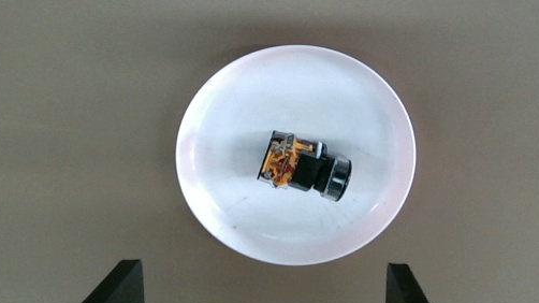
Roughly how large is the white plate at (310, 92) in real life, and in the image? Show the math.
True size: about 18.4 cm
Edges: (176, 155), (414, 155)
Size in the image = 414 - 176 = 238 px
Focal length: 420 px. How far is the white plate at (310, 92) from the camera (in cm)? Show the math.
Depth = focal length * true size / size in the image = 420 * 18.4 / 238 = 32.5 cm
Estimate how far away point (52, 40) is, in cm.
30.7
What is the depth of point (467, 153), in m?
0.340
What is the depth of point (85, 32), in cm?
30.5
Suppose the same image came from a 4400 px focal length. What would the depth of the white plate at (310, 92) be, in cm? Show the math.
Depth = focal length * true size / size in the image = 4400 * 18.4 / 238 = 340.2 cm
